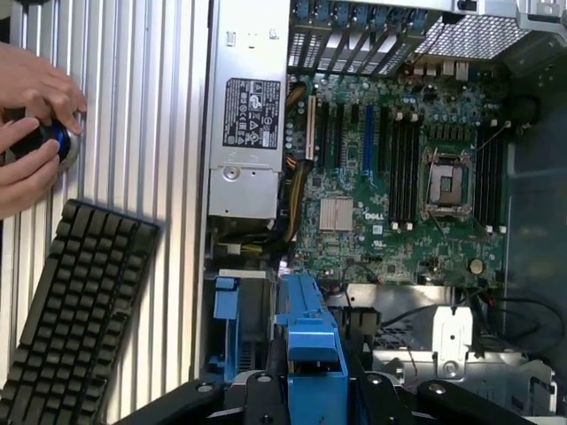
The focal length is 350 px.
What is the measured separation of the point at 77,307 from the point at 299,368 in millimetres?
429

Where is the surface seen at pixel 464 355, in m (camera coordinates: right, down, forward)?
(0.212, 0.162, 0.403)

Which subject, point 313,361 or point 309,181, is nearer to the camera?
point 313,361

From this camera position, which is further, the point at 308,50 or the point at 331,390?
the point at 308,50

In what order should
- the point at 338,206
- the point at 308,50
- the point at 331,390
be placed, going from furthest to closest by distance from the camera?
1. the point at 338,206
2. the point at 308,50
3. the point at 331,390

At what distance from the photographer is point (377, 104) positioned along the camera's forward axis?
0.484 meters

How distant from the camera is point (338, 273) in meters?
0.479

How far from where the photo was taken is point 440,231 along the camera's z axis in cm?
48.9

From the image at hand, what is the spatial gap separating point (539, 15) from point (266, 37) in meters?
0.286

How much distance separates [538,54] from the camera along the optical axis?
15.77 inches

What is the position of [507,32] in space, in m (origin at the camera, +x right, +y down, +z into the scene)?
(0.246, -0.202, 0.378)

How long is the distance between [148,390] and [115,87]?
42.5cm

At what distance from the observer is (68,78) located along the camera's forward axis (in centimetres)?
46.2

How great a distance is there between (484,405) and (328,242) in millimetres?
382

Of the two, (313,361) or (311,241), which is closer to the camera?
(313,361)

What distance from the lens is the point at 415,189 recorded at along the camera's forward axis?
485 millimetres

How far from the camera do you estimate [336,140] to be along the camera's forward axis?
0.473m

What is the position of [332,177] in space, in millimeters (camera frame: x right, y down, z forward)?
(68, -54, 479)

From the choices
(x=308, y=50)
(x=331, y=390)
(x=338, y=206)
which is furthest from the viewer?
(x=338, y=206)

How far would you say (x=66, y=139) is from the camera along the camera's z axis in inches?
18.24

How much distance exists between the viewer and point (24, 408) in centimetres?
44.6

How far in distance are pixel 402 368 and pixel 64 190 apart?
19.24 inches

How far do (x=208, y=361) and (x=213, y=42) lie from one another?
31.3 centimetres
